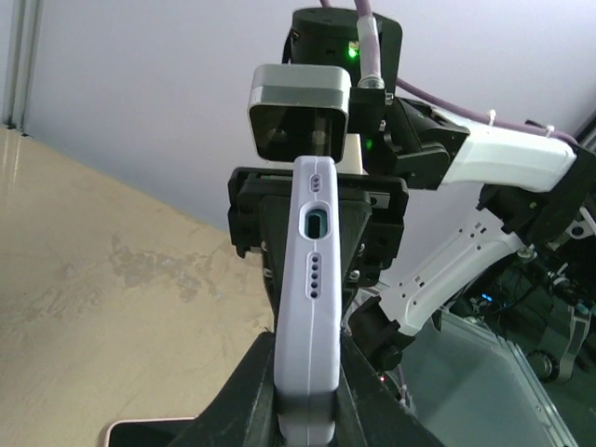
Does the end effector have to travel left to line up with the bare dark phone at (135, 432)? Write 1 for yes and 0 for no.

1

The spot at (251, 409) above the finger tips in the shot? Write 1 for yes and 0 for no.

0.

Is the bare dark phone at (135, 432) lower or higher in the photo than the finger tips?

In the photo, the bare dark phone at (135, 432) appears lower than the finger tips.

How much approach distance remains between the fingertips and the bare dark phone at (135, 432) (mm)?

Close to 171 millimeters.

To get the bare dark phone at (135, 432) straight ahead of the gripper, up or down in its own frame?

Move down.

